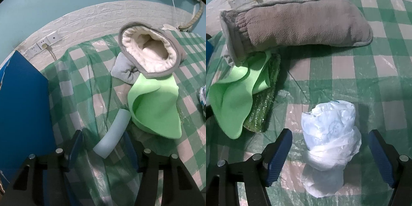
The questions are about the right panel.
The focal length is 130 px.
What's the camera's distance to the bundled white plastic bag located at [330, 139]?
That's 3.9 in.

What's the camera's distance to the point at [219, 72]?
That's 8.0 in.

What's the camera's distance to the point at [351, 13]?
That's 5.9 in.

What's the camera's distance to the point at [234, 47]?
That's 4.5 in.

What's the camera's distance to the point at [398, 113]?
That's 5.1 in.

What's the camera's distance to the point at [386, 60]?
That's 6.0 in.

